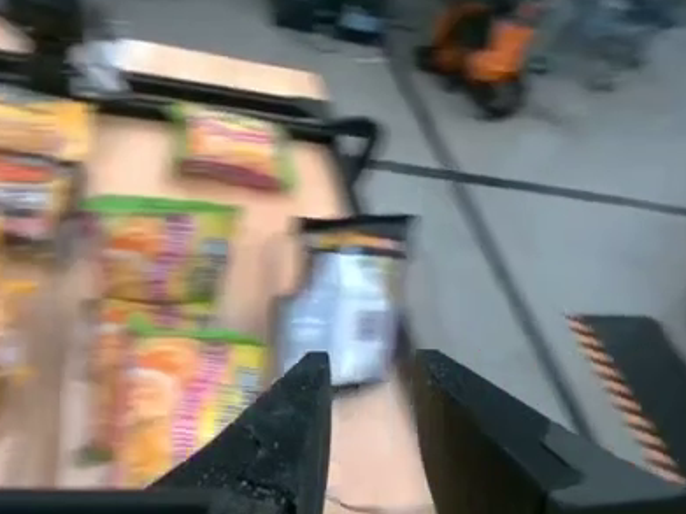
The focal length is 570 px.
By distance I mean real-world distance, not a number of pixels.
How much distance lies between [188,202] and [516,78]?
311.8 centimetres

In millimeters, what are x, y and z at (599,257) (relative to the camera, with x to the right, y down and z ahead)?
(1104, 2, 2504)

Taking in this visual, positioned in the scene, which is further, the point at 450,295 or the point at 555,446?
the point at 450,295

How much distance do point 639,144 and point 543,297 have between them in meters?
1.78

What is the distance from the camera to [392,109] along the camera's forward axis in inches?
106.65

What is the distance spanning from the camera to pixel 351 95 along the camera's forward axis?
266.3 cm

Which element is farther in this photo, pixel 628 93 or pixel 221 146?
pixel 628 93

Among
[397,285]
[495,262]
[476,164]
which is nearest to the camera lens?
[397,285]

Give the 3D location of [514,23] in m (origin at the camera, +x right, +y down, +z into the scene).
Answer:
(0.842, -1.147, 2.863)

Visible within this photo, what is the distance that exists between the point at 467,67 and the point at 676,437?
1.92m

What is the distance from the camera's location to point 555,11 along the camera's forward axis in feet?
12.21

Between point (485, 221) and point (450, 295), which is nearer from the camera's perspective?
point (450, 295)

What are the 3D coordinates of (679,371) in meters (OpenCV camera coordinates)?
(1.264, 0.430, 2.172)

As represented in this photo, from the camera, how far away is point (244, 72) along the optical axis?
2.795 feet

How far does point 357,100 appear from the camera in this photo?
8.701 ft

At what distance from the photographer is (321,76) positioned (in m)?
2.69

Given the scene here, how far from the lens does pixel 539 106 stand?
3.31 metres

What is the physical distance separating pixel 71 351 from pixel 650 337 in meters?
2.28

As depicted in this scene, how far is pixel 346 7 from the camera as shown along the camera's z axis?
9.697 ft

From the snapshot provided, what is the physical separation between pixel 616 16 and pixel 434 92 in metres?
1.63

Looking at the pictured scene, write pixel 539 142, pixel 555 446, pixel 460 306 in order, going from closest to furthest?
1. pixel 555 446
2. pixel 460 306
3. pixel 539 142

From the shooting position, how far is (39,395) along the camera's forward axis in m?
0.44

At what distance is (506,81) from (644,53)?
5.411ft
